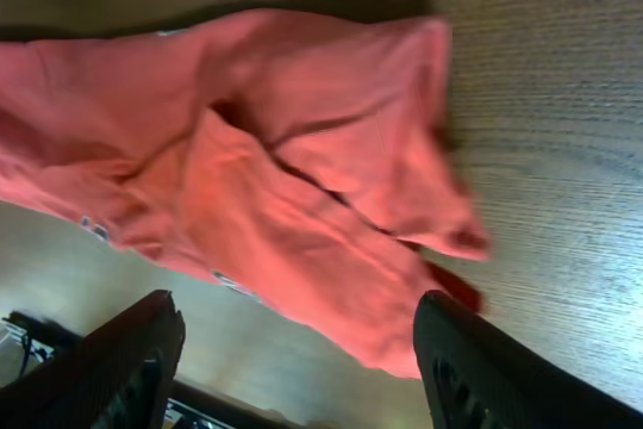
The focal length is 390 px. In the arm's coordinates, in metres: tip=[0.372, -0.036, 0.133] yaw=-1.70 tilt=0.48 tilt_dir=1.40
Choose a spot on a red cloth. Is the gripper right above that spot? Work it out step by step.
Red cloth: pixel (235, 142)
Spot straight below the gripper: (411, 193)
Gap right in the picture: about -0.094 m
Gap up in the picture: about 0.021 m
Picture right, in the arm's axes = (cos(yaw), sin(yaw)) = (cos(-1.70), sin(-1.70)) = (-0.129, -0.992)
Picture up, in the arm's axes = (-sin(yaw), cos(yaw)) = (0.992, -0.129)
Move = gap right * picture right + gap up * picture up = -0.094 * (-0.129, -0.992) + 0.021 * (0.992, -0.129) = (0.033, 0.091) m
New position = tip + move = (0.372, -0.036) + (0.033, 0.091) = (0.405, 0.055) m
Distance to move = sqrt(0.033^2 + 0.091^2) = 0.097 m
Lined up (within 0.02 m)? 0.097 >= 0.02, so no
